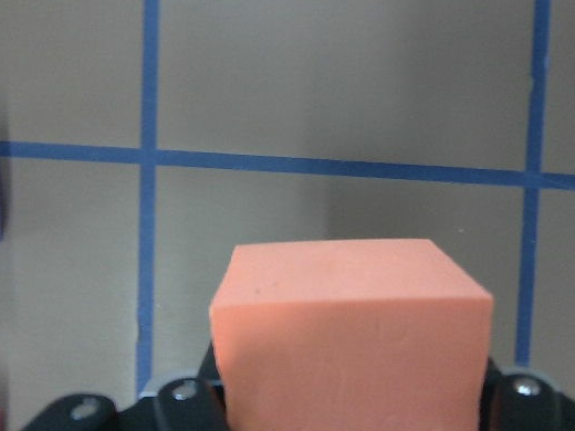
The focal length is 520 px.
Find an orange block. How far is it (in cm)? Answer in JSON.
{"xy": [352, 343], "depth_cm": 11.8}
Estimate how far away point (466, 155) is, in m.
0.323
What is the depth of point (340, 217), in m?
0.326
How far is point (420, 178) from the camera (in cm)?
32.4
